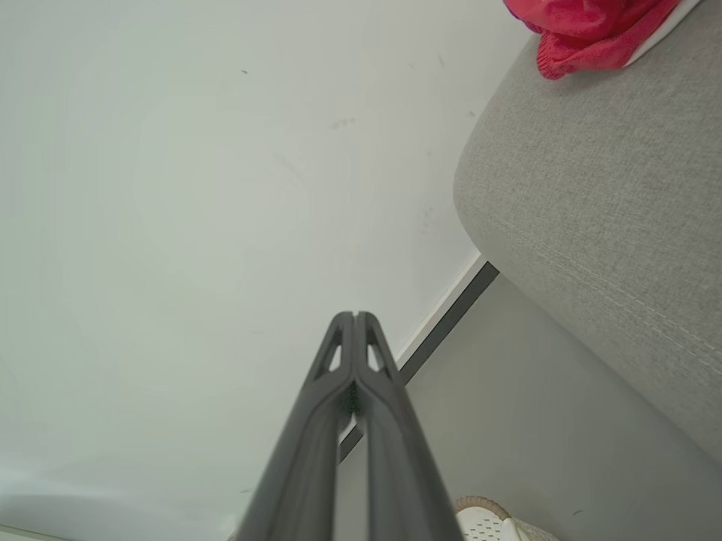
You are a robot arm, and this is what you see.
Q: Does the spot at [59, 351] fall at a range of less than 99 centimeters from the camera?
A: Yes.
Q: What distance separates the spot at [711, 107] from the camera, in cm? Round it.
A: The camera is 17 centimeters from the spot at [711, 107].
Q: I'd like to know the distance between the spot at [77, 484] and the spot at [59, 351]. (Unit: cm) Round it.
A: ~41 centimeters
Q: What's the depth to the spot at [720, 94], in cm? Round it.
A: 17 centimeters or so.
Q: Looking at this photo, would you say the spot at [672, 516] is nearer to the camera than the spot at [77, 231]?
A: Yes.
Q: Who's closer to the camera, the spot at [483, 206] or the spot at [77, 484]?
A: The spot at [483, 206], I think.
